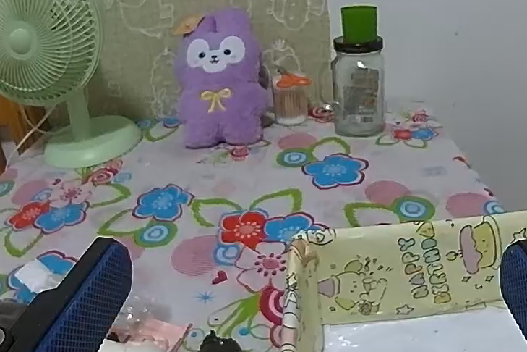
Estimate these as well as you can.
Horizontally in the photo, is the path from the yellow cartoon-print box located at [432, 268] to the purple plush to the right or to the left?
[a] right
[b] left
b
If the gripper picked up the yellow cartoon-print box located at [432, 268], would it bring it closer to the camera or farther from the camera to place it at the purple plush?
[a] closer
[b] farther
b
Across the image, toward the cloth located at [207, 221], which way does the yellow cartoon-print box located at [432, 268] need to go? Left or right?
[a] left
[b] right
a
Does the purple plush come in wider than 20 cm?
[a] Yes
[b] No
b
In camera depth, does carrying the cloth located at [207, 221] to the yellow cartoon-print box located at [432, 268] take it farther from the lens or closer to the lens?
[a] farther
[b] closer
b
